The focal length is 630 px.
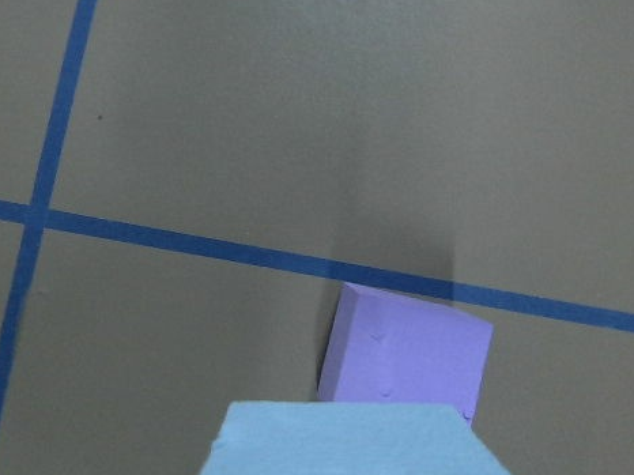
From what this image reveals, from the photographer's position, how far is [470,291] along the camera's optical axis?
1.108 feet

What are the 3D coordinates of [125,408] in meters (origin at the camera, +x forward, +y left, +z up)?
(0.322, 0.097, -0.087)

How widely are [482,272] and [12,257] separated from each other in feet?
0.801

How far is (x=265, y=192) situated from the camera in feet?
1.076

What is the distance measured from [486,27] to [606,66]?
2.74 inches

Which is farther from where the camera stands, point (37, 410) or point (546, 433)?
point (546, 433)

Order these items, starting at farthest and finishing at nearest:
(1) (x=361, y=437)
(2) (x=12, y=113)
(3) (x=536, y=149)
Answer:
(3) (x=536, y=149), (2) (x=12, y=113), (1) (x=361, y=437)

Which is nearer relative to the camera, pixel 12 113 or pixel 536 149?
pixel 12 113

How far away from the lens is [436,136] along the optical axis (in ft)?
1.103

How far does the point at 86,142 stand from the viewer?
1.048ft

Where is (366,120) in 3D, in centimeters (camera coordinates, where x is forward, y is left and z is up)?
(33.3, -2.6, 6.2)

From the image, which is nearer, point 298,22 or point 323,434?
point 323,434

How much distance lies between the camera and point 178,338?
0.324 m

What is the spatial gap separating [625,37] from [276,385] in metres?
0.267

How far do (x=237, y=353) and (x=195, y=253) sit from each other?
0.056 meters

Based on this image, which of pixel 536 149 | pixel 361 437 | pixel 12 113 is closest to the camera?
pixel 361 437

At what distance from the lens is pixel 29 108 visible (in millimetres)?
316

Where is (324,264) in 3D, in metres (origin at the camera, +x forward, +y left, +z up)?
(0.331, -0.004, -0.014)

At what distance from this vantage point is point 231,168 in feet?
1.071

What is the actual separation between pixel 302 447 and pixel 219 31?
257 mm

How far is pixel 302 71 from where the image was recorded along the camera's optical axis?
33.0 cm

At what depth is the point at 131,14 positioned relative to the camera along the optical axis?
0.321 m

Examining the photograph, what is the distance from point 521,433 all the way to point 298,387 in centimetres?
12.0
